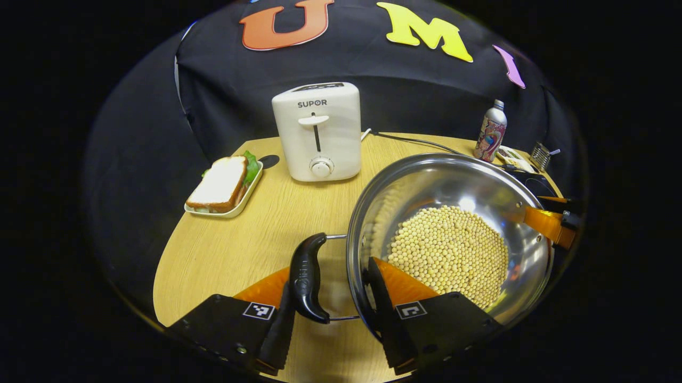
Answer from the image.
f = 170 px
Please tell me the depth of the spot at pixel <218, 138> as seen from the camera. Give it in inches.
17.3 in
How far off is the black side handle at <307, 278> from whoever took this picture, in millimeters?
105 mm
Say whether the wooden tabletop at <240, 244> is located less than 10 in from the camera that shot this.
Yes
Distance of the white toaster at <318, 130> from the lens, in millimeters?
201 mm
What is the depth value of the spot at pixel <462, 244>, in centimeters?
16.8 cm
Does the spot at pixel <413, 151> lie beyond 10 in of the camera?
Yes
